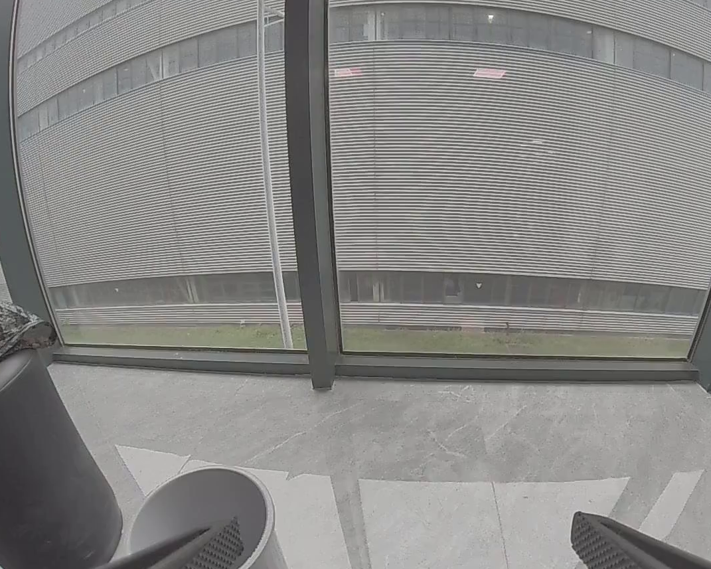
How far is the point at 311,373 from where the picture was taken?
1109mm

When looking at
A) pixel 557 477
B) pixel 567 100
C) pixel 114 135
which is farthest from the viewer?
pixel 114 135

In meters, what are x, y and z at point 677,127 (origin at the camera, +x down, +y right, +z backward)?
(-0.557, 0.989, -0.795)

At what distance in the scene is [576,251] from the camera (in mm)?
972

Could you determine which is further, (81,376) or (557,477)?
(81,376)

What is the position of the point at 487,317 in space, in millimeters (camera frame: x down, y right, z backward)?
(99, 436, -1084)

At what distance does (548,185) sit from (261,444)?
43.60 inches

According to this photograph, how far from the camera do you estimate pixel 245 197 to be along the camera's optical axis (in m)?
1.109

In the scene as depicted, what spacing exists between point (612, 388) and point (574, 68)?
1.040m

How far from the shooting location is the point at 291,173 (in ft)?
3.103

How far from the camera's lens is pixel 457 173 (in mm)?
969

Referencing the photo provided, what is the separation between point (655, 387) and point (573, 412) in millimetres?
428

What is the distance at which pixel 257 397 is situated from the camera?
3.509ft

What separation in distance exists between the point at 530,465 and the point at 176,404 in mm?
1095

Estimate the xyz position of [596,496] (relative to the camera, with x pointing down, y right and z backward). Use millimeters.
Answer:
(473, 554, -578)

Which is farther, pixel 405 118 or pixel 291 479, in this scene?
pixel 405 118

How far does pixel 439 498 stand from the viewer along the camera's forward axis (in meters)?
0.657

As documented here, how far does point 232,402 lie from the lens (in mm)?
1044

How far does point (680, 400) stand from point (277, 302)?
1484 millimetres

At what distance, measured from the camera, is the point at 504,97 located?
2.902 feet

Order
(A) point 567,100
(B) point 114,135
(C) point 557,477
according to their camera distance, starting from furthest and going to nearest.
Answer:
(B) point 114,135, (A) point 567,100, (C) point 557,477

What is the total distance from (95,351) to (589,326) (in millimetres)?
2005
